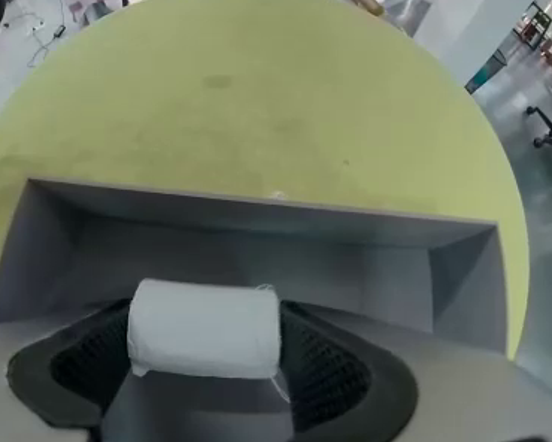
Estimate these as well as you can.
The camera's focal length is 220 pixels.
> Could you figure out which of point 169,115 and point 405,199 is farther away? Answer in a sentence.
Point 405,199 lies farther out.
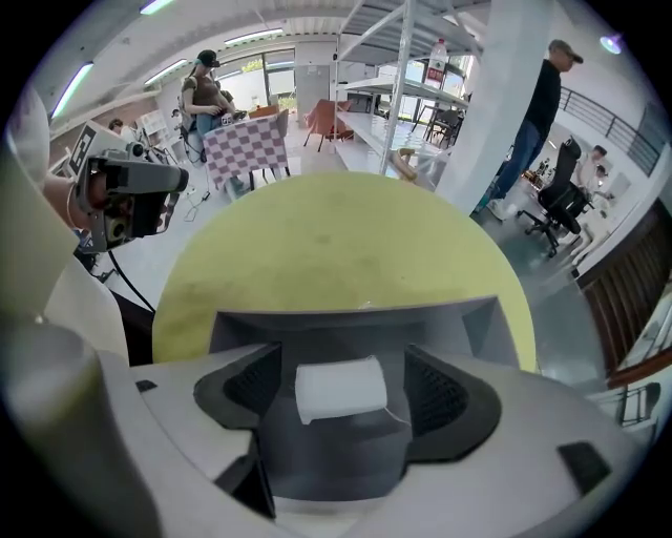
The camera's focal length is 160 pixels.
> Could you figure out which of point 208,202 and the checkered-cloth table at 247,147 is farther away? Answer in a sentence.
Point 208,202 lies farther out.
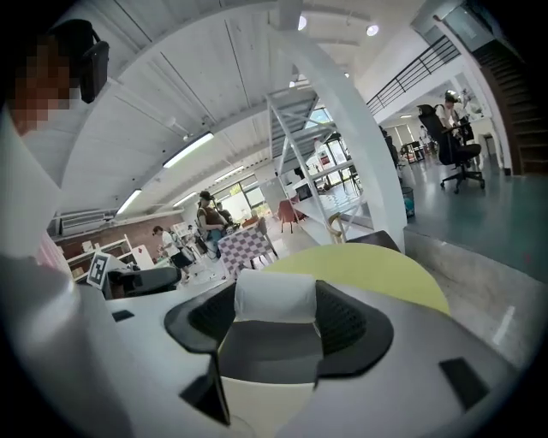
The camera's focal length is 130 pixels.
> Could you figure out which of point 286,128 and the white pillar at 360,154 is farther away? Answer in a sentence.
Point 286,128 lies farther out.
